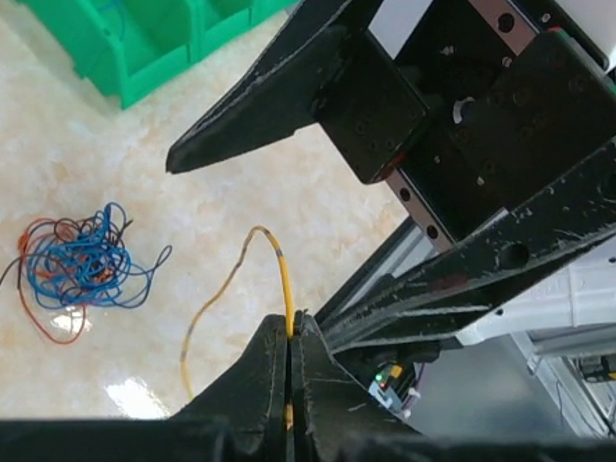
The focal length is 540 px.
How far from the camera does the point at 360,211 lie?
0.742 metres

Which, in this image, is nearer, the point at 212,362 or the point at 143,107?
the point at 212,362

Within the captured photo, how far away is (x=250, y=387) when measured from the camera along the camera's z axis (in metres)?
0.091

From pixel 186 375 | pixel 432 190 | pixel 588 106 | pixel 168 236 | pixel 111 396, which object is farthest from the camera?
pixel 168 236

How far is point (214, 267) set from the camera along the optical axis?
570mm

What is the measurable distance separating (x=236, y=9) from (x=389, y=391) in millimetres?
508

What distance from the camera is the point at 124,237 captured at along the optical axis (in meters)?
0.517

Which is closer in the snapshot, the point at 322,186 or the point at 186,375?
the point at 186,375

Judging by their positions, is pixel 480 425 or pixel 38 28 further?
pixel 480 425

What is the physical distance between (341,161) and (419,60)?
541 millimetres

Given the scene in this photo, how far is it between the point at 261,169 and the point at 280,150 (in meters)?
0.047

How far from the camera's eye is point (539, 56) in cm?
16.7

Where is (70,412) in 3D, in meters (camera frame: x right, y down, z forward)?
(-0.198, 0.151, 0.435)

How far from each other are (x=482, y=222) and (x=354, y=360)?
17.51 inches

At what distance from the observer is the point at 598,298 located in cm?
47.9

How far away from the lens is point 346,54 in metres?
0.213

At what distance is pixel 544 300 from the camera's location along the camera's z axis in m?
0.498

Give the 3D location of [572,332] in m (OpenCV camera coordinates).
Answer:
(0.420, 0.162, 0.867)

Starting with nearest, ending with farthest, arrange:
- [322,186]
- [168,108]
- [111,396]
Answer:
[111,396] < [168,108] < [322,186]

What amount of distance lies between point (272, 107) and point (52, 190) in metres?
0.356

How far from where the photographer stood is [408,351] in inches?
22.81

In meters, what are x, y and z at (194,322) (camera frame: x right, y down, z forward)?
(-0.113, 0.092, 0.534)

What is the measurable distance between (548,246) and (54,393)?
0.413 meters
